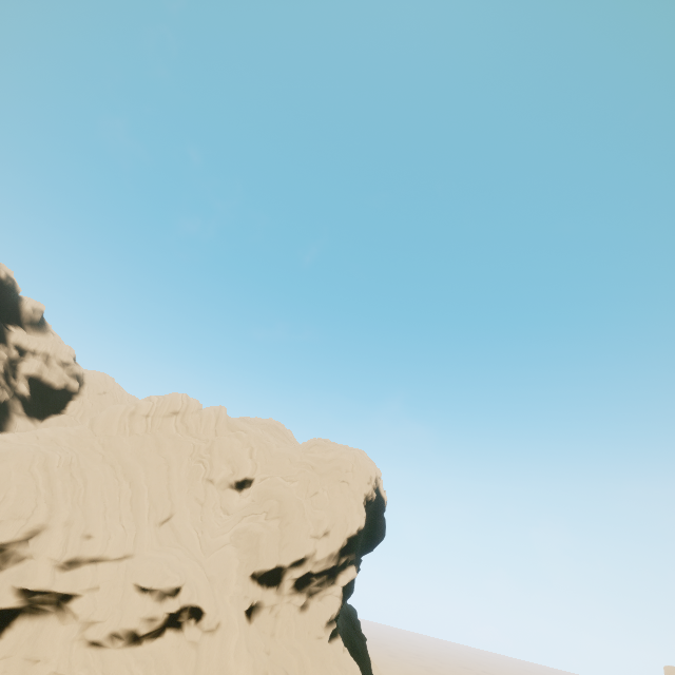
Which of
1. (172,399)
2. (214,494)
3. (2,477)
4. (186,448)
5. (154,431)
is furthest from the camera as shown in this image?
(172,399)

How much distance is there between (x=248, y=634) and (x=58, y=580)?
13803 mm

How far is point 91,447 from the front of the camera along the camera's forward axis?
109ft

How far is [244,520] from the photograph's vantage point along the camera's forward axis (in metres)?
30.8

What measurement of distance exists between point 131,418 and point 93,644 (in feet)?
69.2

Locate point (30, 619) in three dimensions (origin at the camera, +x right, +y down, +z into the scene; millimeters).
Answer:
(-20268, 18600, 22250)

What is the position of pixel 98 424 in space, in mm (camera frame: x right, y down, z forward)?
(-26410, 9620, 37312)

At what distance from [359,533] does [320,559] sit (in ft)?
14.9

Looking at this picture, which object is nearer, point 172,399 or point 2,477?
point 2,477

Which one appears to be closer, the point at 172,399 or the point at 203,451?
the point at 203,451

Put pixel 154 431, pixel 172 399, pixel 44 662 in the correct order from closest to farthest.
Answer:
pixel 44 662 < pixel 154 431 < pixel 172 399

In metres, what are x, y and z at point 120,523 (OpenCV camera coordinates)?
(-17.80, 15.29, 27.72)

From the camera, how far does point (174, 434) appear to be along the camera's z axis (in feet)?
131

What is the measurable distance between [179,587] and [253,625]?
6.49 metres

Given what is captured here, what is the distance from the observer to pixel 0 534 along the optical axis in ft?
75.4

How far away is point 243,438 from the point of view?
39438 mm

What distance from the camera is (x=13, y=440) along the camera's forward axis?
31.0 meters

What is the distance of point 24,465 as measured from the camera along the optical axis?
26594 millimetres

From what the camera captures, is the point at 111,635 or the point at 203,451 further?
the point at 203,451

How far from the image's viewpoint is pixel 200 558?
28484 millimetres

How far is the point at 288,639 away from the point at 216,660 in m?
5.65

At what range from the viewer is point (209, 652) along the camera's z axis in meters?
23.9

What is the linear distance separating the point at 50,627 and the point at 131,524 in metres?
6.99
